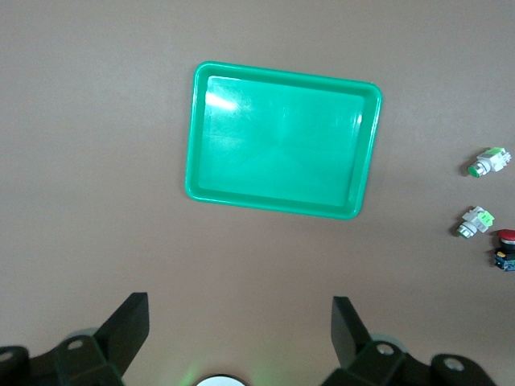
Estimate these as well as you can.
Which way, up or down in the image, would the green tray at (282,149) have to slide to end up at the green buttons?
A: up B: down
B
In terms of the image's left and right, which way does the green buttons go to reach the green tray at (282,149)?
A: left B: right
A
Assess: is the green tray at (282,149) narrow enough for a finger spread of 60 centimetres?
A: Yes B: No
A
